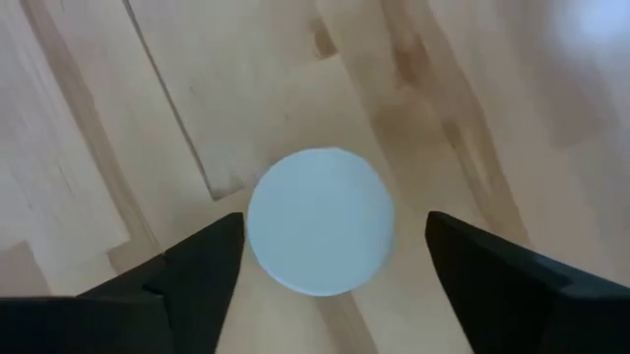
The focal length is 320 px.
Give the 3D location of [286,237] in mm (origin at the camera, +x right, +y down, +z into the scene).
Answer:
(-9, 21, 112)

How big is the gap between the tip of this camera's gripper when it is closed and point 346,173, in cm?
2.0

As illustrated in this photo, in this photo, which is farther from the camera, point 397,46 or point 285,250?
point 397,46

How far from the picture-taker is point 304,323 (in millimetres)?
162

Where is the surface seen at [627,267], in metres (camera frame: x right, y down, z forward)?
(0.174, 0.050, 0.177)

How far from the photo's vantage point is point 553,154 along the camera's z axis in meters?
0.173

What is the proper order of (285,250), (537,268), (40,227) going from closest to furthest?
(537,268), (285,250), (40,227)

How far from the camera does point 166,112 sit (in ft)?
0.515

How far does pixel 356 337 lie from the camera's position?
0.164 meters

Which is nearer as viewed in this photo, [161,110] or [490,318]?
[490,318]

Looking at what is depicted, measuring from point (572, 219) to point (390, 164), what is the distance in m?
0.107

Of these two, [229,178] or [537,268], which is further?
[229,178]

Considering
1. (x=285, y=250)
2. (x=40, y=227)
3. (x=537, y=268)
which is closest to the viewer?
(x=537, y=268)

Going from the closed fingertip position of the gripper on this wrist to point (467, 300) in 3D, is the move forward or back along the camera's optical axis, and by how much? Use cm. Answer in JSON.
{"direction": "back", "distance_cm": 2.3}

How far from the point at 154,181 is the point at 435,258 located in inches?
5.15

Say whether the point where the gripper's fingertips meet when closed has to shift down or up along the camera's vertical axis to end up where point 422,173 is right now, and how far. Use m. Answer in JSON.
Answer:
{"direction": "up", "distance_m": 0.021}

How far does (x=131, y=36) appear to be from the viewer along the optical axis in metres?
0.156

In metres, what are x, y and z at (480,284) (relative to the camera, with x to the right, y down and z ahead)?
(0.042, 0.027, 0.080)

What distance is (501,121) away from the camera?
6.72 inches

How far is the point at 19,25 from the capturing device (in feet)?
0.497

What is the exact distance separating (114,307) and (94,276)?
5.38 inches

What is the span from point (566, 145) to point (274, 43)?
16.6 cm

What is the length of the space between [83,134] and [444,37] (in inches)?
7.42

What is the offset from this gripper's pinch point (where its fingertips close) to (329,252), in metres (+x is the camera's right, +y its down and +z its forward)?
(-0.005, 0.008, 0.004)

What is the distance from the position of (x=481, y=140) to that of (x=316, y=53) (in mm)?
98

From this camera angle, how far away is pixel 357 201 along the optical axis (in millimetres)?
114

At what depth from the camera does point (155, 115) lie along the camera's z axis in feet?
0.513
